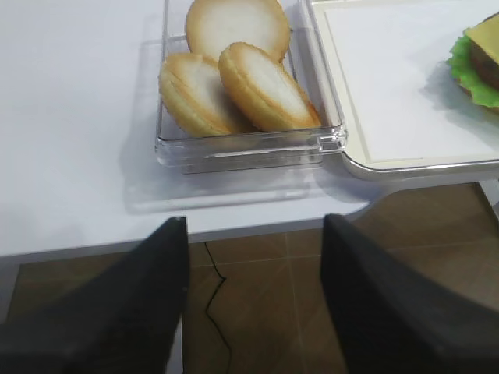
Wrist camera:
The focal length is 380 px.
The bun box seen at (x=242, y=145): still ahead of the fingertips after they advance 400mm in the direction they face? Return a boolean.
False
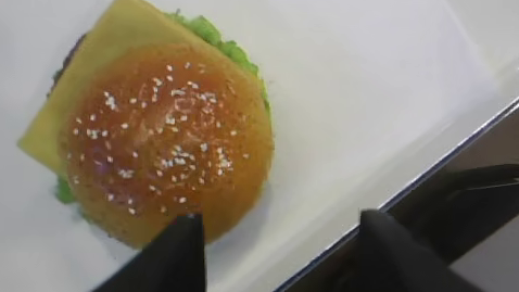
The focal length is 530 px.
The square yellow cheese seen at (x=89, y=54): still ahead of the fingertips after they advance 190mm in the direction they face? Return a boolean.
False
